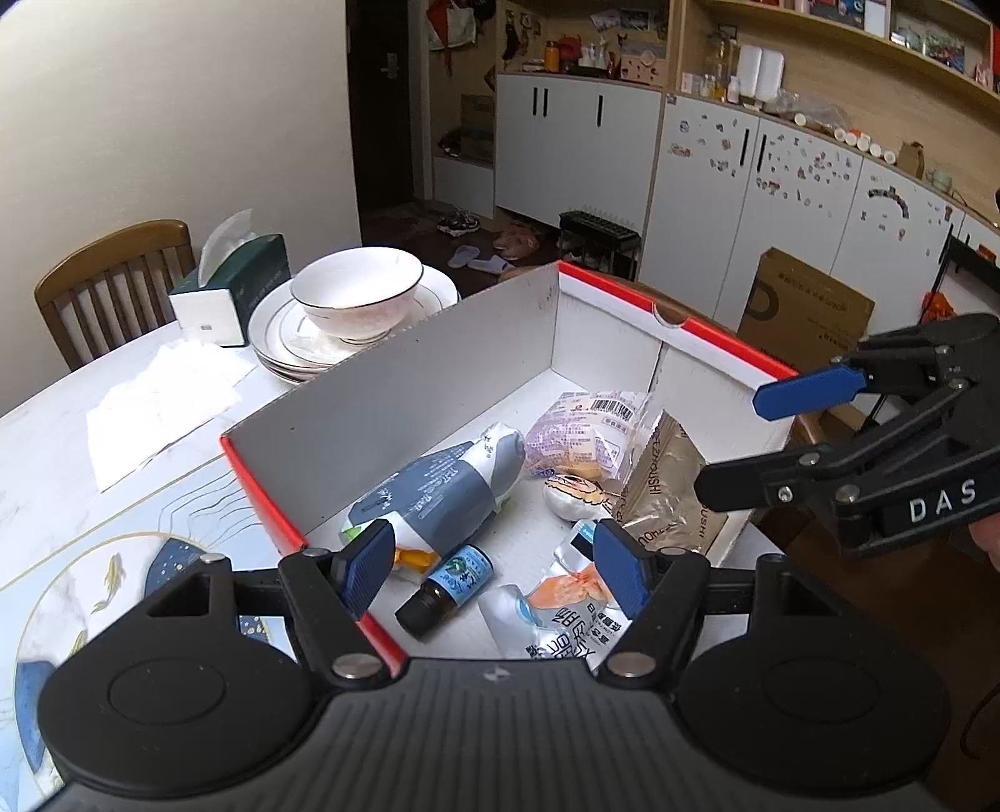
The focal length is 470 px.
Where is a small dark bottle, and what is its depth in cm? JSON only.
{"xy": [444, 591], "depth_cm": 24.6}
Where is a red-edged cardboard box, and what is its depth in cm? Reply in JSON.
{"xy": [388, 406], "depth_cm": 29.8}
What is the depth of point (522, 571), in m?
0.280
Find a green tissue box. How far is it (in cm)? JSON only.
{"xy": [250, 269], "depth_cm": 45.3}
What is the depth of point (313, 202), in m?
1.144
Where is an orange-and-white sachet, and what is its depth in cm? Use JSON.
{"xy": [569, 619], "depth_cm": 23.1}
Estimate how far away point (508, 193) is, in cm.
241.5
